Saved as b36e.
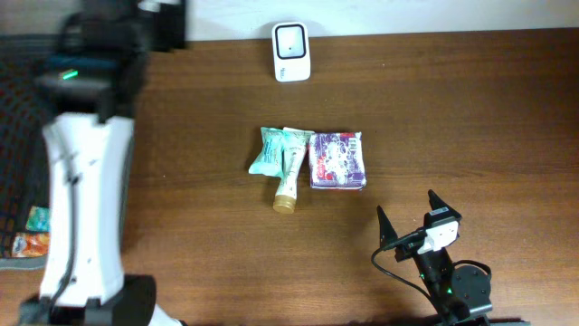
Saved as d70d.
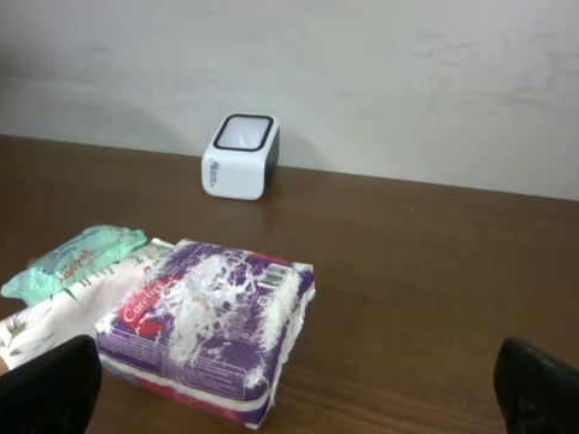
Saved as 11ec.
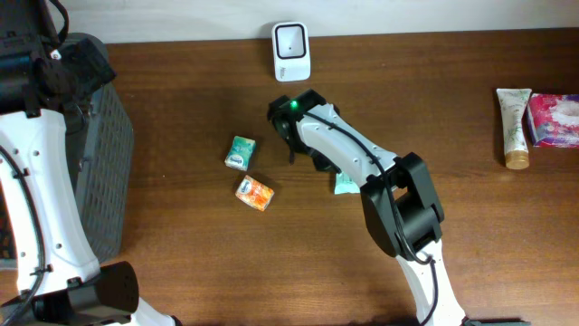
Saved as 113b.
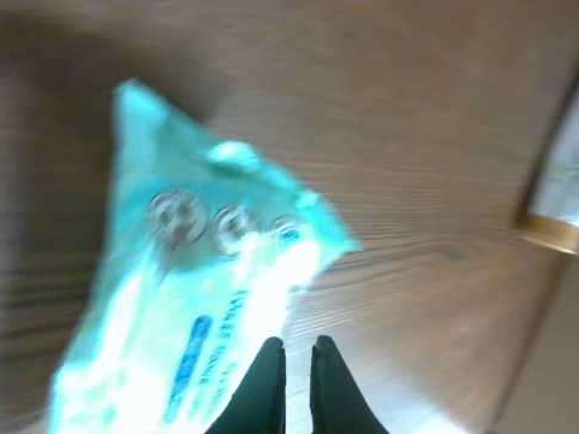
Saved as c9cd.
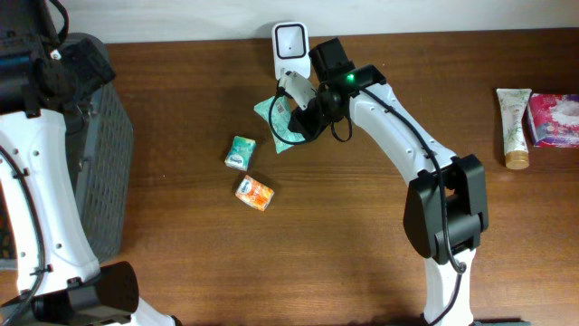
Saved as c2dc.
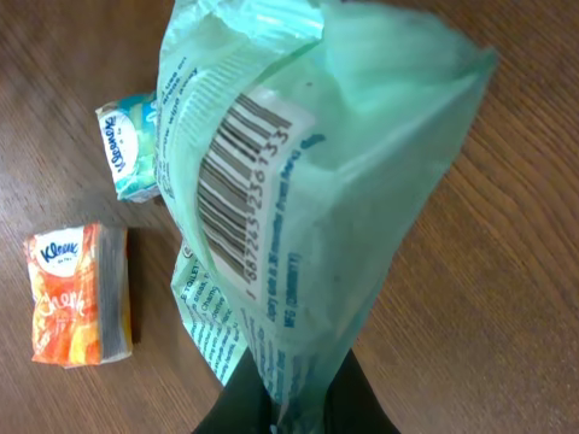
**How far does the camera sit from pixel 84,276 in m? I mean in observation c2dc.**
0.205

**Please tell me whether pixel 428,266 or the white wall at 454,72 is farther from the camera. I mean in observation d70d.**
white wall at 454,72

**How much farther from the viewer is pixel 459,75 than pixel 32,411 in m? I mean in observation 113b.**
0.100

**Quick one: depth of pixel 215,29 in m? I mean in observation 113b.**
0.130

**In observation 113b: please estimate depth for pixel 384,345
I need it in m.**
0.288

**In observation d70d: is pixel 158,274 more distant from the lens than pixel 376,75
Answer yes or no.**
no

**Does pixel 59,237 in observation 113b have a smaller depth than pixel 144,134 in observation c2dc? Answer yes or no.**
yes

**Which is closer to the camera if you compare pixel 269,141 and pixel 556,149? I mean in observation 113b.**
pixel 269,141

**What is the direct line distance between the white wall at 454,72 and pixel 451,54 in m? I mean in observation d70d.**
0.024

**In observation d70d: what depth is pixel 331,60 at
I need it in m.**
0.555

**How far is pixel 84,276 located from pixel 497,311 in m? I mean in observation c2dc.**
0.206

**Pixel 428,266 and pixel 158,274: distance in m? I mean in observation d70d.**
0.275

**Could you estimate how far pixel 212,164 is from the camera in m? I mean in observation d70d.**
0.532

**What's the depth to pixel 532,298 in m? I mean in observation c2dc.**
0.179

